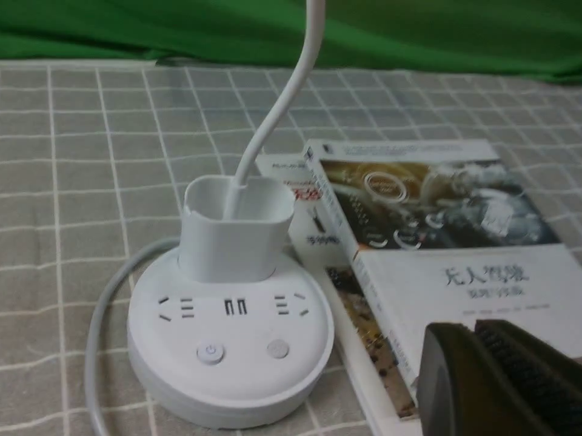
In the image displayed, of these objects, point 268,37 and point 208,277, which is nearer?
point 208,277

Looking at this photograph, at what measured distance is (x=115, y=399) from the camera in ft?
1.027

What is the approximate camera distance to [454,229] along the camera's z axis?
0.413m

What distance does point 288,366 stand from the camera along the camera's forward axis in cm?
31.9

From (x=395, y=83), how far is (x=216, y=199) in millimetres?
388

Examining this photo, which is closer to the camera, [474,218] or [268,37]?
[474,218]

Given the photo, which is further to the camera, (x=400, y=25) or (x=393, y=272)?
(x=400, y=25)

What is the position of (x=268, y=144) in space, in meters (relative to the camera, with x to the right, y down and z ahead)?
(-0.022, -0.070, 0.522)

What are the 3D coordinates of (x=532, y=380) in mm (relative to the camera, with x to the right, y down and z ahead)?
(41, 28, 96)

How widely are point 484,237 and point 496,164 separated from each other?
9.9 cm

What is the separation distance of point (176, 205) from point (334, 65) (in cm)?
31.5

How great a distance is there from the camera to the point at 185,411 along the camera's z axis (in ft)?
0.999

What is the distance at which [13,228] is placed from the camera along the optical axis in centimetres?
39.2

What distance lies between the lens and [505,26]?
722 millimetres

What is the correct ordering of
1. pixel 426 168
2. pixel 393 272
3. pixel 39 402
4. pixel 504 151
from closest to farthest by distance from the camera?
pixel 39 402, pixel 393 272, pixel 426 168, pixel 504 151

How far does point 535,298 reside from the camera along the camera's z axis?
1.243ft

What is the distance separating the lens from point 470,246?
15.88 inches

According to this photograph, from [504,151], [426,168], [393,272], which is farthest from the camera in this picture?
[504,151]

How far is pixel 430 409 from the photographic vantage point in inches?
4.36

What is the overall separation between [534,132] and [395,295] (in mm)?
370

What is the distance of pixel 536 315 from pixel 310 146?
20.9 cm

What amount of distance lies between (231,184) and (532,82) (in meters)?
0.545

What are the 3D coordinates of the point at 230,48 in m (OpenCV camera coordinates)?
(-0.068, -0.190, 0.613)
